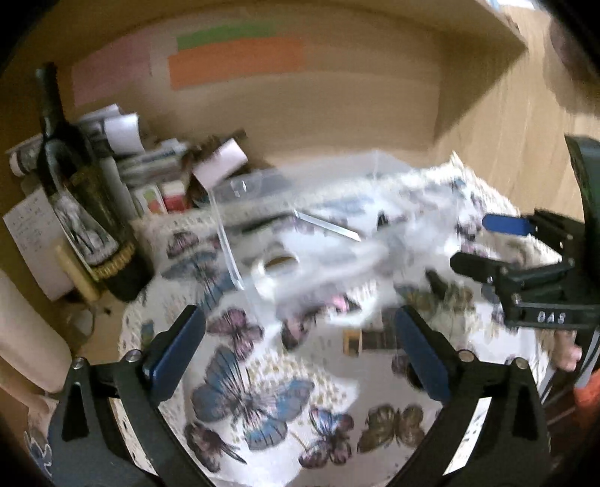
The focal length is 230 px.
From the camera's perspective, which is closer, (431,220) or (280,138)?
(431,220)

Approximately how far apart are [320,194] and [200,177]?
178mm

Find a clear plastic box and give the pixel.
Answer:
[225, 231]

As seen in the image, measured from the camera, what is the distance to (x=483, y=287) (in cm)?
20.6

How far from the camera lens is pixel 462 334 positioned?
169mm

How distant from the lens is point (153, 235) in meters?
0.253

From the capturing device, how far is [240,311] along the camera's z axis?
204 millimetres

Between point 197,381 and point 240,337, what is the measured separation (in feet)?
0.184

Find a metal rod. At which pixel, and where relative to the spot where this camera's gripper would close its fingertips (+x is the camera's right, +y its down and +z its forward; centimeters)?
(327, 224), offset (3.7, -5.8, 17.3)

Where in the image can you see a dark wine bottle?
[86,194]

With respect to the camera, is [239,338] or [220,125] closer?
[239,338]

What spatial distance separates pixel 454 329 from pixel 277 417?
0.178 meters

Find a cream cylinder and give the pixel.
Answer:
[26,336]

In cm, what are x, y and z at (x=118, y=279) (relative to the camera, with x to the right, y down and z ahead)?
(-19.9, 4.1, 19.4)

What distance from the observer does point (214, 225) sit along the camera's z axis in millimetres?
282

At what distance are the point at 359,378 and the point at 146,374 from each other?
0.500ft

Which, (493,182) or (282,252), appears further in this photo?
(493,182)

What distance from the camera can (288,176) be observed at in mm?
289

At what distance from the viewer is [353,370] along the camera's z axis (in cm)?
16.0

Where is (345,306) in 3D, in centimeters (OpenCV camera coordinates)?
(4.4, 6.0, 20.8)

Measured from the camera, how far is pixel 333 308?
0.677 ft

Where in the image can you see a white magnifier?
(277, 266)

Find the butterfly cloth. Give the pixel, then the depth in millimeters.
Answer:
(254, 397), 145 millimeters
